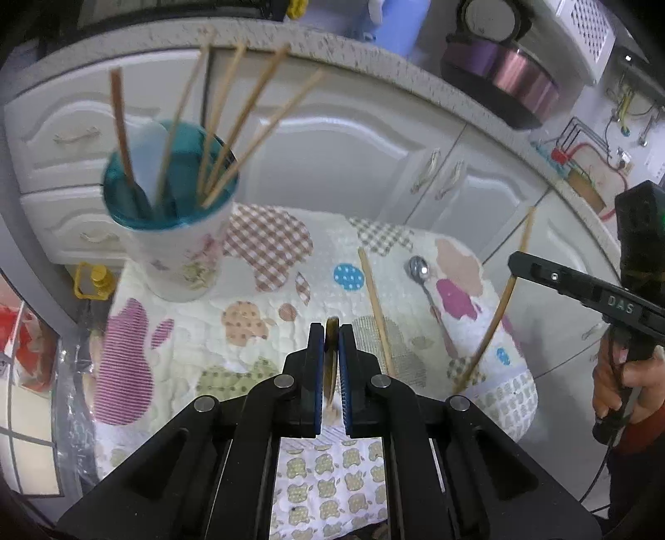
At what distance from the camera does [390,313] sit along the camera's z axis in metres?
0.308

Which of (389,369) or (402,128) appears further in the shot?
(402,128)

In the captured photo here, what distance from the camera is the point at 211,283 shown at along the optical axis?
0.247m

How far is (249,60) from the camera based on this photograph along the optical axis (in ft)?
0.792

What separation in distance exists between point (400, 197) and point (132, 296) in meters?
0.498

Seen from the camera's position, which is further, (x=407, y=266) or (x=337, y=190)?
(x=337, y=190)

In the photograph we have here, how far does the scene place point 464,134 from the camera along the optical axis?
0.389 meters

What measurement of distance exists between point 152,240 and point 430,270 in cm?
37.4

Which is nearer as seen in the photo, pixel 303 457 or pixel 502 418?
pixel 303 457

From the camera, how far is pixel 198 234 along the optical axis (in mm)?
168

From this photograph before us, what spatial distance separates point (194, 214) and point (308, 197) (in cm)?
32.9

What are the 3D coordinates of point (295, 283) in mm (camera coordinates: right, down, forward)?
(-38, 13, 292)

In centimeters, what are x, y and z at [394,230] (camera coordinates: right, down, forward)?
(11.0, -7.0, 41.9)

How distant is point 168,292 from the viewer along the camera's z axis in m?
0.211

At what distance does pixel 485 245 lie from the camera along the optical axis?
0.719m

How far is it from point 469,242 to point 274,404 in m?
0.775

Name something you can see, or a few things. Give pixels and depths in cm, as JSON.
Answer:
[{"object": "spoon", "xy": [420, 270], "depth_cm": 35.5}, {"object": "floral cup", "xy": [179, 233], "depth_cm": 15.4}, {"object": "desk", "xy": [258, 332], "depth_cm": 24.0}, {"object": "gold fork", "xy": [331, 357], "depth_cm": 11.6}]

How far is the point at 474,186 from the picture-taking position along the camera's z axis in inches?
19.92
